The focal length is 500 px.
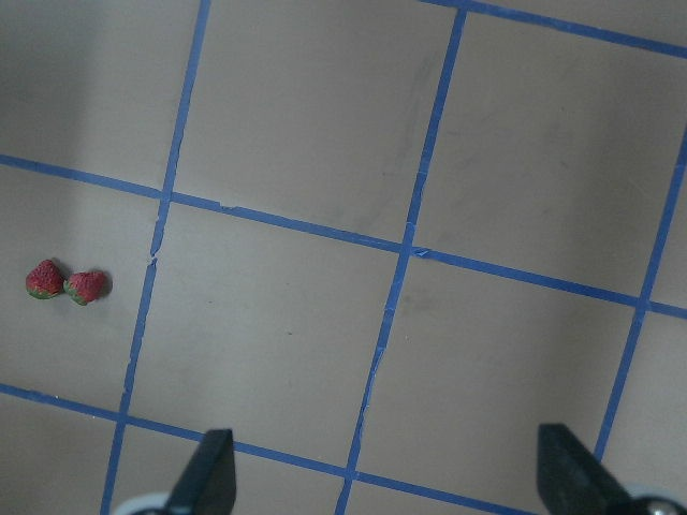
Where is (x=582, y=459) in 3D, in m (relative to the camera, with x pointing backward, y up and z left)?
(-0.122, -0.049, -0.058)

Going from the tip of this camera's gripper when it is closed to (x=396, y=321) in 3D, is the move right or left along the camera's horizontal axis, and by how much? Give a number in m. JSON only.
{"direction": "right", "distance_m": 0.039}

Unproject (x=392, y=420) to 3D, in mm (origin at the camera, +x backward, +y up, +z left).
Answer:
(-505, -163, -48)

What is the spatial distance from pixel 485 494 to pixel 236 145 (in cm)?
43.2

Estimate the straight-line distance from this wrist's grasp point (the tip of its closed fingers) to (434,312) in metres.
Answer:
0.344

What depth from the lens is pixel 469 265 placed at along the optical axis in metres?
0.491

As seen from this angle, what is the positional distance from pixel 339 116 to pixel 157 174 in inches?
7.50

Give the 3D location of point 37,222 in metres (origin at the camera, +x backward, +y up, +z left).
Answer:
(-0.506, 0.037, 0.313)

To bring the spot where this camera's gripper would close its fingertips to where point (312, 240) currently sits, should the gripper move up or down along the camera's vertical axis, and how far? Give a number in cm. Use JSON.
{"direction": "up", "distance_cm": 7.6}

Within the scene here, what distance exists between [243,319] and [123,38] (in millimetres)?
302

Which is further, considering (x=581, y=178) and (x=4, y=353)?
(x=4, y=353)

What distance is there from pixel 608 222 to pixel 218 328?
1.308ft

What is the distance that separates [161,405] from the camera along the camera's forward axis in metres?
0.513

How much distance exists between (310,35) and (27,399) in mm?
472

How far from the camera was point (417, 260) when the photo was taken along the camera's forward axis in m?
0.493

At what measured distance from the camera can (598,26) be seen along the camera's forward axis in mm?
470

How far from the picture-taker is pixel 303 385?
1.660 feet

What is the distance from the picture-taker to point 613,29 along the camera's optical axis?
47.0cm

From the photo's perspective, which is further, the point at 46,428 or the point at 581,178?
the point at 46,428

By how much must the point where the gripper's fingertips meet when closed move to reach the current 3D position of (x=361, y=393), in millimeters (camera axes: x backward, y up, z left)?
(-344, -78, -4)

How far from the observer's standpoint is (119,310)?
50.8cm

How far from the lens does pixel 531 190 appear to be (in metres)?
0.483

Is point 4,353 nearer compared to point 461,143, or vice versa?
point 461,143

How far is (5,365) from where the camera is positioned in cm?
51.7

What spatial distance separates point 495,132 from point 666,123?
0.530 feet
